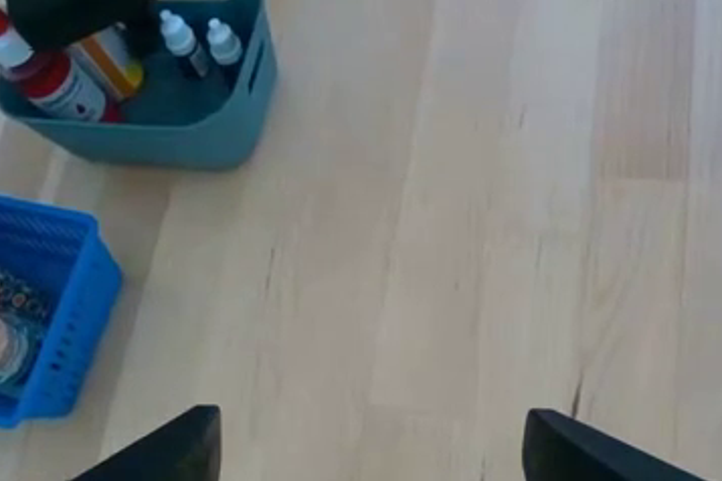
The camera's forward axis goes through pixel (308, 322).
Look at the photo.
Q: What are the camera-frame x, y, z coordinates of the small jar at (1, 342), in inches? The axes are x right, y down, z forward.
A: -6.0, 0.4, 12.6
